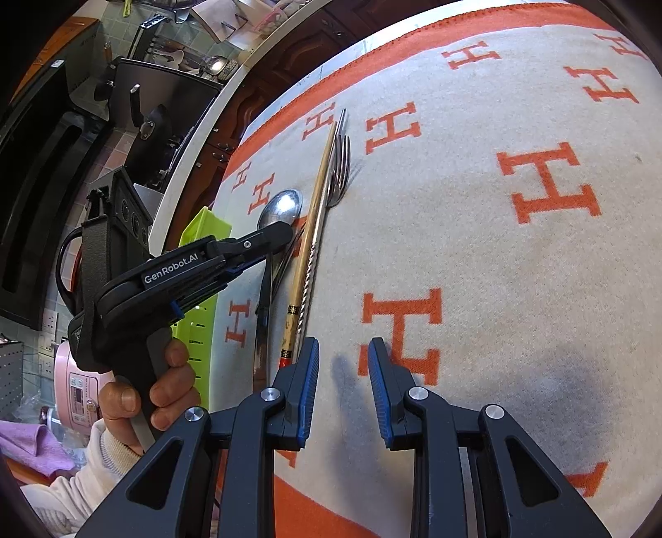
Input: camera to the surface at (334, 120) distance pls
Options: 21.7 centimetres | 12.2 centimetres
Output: 21.7 centimetres
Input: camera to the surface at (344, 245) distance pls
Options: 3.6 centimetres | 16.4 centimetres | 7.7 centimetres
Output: 16.4 centimetres
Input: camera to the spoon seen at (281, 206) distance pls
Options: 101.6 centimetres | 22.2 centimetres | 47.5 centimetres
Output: 22.2 centimetres
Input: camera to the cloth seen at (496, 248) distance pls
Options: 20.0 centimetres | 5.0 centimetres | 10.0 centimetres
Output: 10.0 centimetres
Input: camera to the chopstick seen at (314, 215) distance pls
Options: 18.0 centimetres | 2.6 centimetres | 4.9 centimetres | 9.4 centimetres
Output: 18.0 centimetres
